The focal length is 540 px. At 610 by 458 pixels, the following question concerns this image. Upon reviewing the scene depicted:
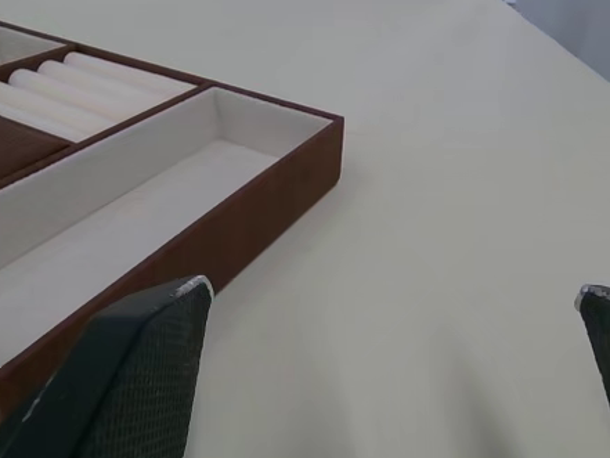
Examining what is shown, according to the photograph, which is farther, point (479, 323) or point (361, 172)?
point (361, 172)

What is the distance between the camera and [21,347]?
0.499 ft

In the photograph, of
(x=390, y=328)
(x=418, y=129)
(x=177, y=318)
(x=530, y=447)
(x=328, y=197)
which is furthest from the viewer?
(x=418, y=129)

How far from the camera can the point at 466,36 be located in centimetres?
44.2

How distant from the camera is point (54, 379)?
2.60 inches

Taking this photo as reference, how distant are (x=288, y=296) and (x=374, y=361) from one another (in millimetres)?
37

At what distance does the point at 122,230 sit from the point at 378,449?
0.394ft

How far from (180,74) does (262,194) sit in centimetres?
10.5

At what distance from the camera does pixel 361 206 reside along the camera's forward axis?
0.220m

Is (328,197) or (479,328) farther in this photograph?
(328,197)

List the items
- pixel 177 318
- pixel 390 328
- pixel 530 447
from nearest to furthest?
pixel 177 318 < pixel 530 447 < pixel 390 328

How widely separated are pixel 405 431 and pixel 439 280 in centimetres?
6.2

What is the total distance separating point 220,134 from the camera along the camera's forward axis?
248 millimetres

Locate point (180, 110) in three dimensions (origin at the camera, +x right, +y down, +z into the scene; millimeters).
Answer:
(-49, -47, 224)

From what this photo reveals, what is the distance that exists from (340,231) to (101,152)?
0.089 metres

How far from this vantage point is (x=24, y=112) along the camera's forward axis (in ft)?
0.717

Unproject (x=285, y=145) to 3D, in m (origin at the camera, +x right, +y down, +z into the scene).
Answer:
(-0.008, -0.035, 0.232)

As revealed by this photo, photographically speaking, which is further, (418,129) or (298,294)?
(418,129)

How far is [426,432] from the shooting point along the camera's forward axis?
13.2 cm

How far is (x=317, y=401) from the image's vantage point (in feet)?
0.457

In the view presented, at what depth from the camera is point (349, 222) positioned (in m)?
0.210

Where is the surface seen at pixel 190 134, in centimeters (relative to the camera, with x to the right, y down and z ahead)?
(-4.8, -3.9, 23.4)
